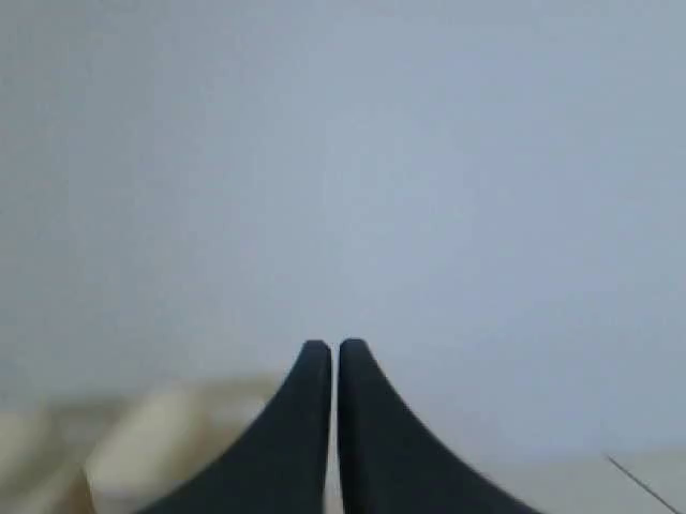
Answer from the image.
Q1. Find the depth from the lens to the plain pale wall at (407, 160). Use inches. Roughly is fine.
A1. Around 25in.

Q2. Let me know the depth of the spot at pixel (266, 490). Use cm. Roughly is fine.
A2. Around 6cm.

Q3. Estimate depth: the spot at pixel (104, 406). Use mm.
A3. Around 667mm.

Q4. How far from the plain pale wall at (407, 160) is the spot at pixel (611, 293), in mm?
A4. Around 314mm.

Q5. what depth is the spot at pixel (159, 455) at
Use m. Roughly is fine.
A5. Around 0.51m.

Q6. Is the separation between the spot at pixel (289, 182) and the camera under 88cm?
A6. Yes.

